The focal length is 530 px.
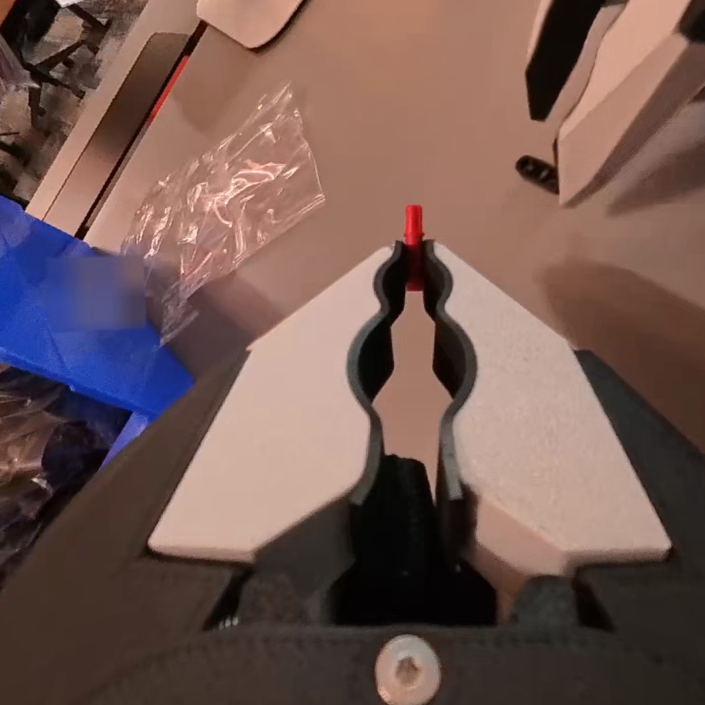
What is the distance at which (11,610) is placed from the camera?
6.6cm

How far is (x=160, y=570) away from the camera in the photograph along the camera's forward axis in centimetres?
6.8

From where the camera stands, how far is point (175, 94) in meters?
0.424

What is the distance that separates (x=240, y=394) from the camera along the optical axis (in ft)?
0.293

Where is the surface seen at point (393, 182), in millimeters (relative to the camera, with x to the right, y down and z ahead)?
(21, -79, 234)

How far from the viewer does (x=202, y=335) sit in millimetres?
299

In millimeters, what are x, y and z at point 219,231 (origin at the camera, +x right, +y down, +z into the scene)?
(-74, -73, 314)

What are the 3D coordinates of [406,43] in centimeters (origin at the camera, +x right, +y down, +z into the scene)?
(2.9, -16.0, 25.7)

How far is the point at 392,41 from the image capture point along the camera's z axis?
0.264m

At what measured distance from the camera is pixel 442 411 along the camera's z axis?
0.187 meters

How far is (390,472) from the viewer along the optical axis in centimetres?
19.8

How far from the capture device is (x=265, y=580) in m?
0.064
